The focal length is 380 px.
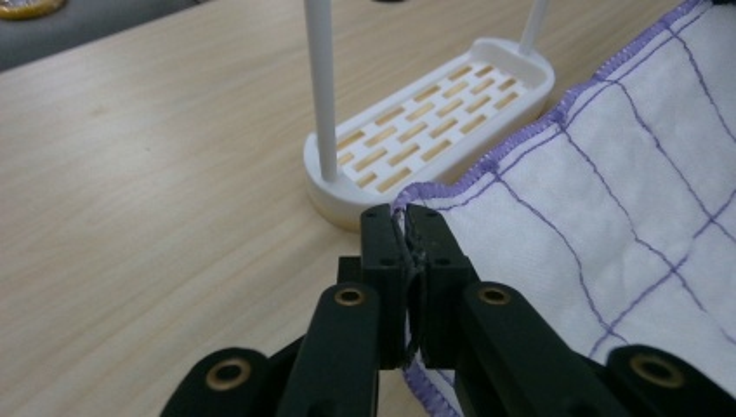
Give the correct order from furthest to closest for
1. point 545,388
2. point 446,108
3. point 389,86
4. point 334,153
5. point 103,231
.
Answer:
point 389,86, point 446,108, point 103,231, point 334,153, point 545,388

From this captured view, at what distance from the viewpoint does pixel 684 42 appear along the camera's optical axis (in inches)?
7.20

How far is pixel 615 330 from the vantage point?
5.47 inches

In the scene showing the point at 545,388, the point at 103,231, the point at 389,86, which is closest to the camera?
the point at 545,388

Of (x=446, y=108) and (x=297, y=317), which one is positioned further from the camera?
(x=446, y=108)

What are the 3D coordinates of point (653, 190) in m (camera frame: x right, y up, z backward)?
(0.130, 0.008, -0.171)

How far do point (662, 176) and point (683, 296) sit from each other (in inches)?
2.15

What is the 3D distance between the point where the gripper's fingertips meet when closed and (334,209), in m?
0.069

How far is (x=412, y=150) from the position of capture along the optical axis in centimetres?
20.3

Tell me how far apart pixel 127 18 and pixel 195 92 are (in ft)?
5.514

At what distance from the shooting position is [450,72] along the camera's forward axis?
0.792ft

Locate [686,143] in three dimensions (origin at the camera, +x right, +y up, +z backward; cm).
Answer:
(15.2, 3.1, -17.9)

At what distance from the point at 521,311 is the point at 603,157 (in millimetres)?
133

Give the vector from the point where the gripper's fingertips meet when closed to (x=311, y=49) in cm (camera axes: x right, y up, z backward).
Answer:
(-2.7, 5.7, -0.4)

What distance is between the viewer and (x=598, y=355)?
0.428ft

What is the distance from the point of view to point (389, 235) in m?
0.091

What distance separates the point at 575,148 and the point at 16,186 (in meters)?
0.280

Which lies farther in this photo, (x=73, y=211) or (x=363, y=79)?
(x=363, y=79)

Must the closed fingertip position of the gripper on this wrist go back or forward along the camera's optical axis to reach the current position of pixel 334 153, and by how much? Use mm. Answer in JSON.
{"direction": "forward", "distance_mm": 46}

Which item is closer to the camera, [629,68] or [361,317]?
[361,317]

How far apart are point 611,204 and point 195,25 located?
0.314 metres

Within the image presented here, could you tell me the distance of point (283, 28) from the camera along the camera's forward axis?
0.968 feet

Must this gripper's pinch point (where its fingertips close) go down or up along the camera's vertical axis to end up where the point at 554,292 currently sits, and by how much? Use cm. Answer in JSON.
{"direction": "down", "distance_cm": 2.2}

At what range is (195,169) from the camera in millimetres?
209

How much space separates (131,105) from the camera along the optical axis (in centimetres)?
24.0

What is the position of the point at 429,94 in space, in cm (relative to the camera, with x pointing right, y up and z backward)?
(3.8, 7.0, -23.1)

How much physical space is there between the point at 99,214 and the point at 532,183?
0.206m
